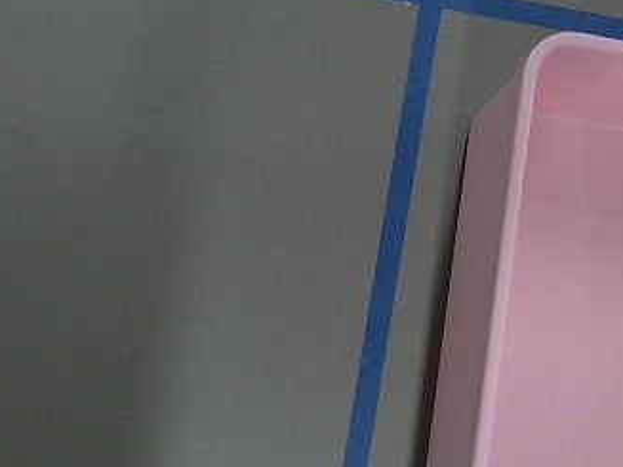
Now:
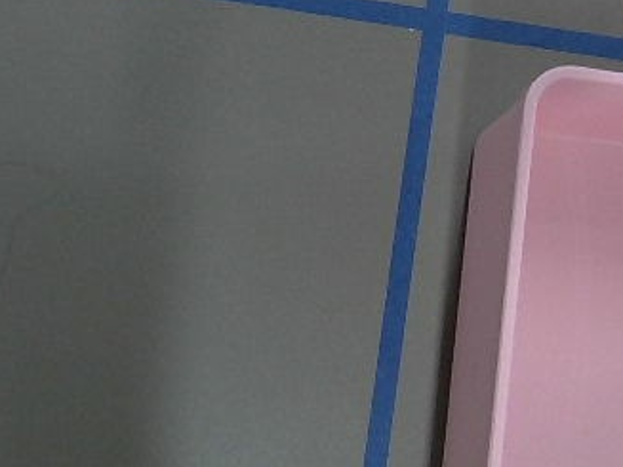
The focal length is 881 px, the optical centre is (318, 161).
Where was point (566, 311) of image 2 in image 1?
[561, 301]
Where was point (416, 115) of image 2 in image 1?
[410, 92]
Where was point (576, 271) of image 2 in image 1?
[572, 260]
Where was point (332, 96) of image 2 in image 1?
[324, 69]
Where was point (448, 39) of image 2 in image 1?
[446, 13]
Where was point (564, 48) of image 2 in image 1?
[566, 27]
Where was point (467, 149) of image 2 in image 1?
[463, 129]
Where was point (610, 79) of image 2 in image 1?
[615, 49]
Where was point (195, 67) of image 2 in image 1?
[181, 35]
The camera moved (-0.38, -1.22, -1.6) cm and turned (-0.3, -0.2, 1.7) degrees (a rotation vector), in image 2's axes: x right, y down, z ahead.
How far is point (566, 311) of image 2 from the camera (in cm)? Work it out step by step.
Match in image 1: (561, 301)
Lens distortion: small
Corrected for the turn = (561, 301) rotated by (0.3, 0.2, -1.7) degrees = (568, 289)
Shift in y = 289 − 311 = -22 px
Pixels from centre = 289 − 161 = 128 px
Depth = (focal length × move down − pixels from centre × move ahead) ÷ shift = (881 × (-1.22) − 128 × (-1.6)) ÷ (-22) = (-1074.82 − (-204.8)) ÷ (-22) = -870.02 ÷ (-22) = 39.5 cm
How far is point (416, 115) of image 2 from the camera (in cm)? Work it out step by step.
Match in image 1: (410, 92)
Lens distortion: small
Corrected for the turn = (410, 92) rotated by (0.3, 0.2, -1.7) degrees = (411, 85)
Shift in y = 85 − 115 = -30 px
Pixels from centre = 85 − 161 = -76 px
Depth = (focal length × move down − pixels from centre × move ahead) ÷ shift = (881 × (-1.22) − (-76) × (-1.6)) ÷ (-30) = (-1074.82 − 121.6) ÷ (-30) = -1196.42 ÷ (-30) = 39.9 cm
